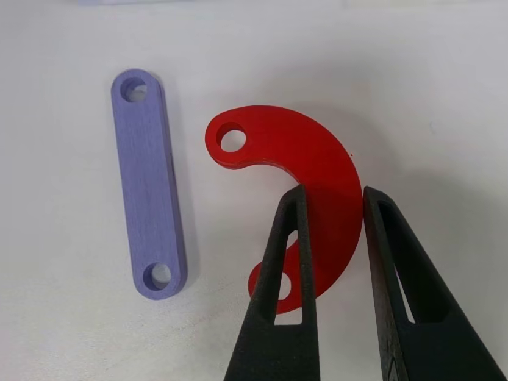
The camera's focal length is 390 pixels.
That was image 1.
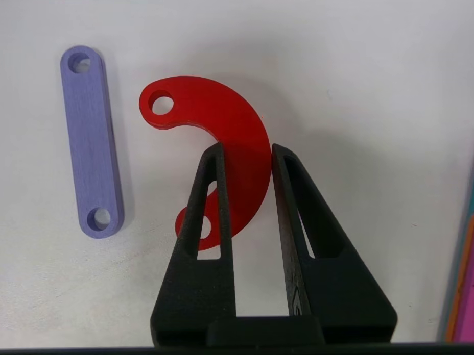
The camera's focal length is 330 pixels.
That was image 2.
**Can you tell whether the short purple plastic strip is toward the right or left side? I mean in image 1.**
Left

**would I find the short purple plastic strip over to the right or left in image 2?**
Left

